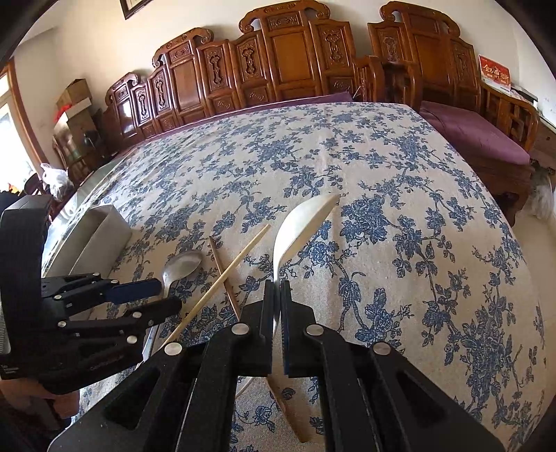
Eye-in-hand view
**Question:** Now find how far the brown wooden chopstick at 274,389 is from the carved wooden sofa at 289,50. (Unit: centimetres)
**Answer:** 132.8

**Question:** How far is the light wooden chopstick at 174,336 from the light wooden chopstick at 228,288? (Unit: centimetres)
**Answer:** 6.5

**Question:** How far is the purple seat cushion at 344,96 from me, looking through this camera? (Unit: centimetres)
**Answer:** 85.7

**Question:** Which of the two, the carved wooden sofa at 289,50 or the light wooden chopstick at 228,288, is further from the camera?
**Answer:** carved wooden sofa

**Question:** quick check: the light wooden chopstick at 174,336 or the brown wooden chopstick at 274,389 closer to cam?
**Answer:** brown wooden chopstick

